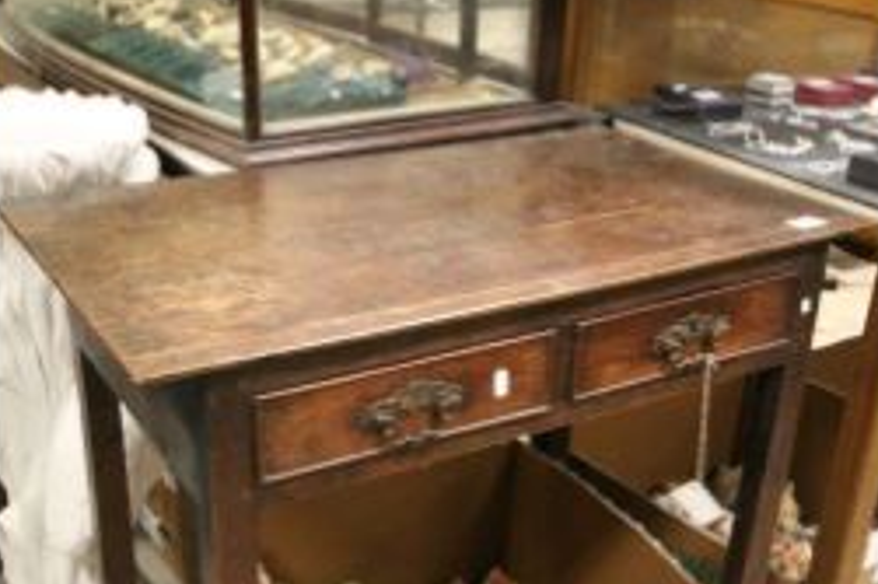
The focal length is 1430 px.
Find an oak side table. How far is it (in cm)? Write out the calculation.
Position in the image: (407, 372)
Opposite edges: (99, 498), (848, 211)
Apparent size = √((848 - 99)² + (498 - 211)²) = 802 px
True size ≈ 81.0 cm
Depth = focal length × true size / apparent size = 1430 × 81.0 / 802 = 144.4 cm
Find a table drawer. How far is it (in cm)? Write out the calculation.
Position in the image: (404, 407)
Opposite edges: (260, 442), (550, 365)
Apparent size = √((550 - 260)² + (442 - 365)²) = 300 px
True size ≈ 28.6 cm
Depth = focal length × true size / apparent size = 1430 × 28.6 / 300 = 136.3 cm
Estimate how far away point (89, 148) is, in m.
1.732
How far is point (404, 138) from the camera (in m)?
1.873
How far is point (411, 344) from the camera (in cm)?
133.8
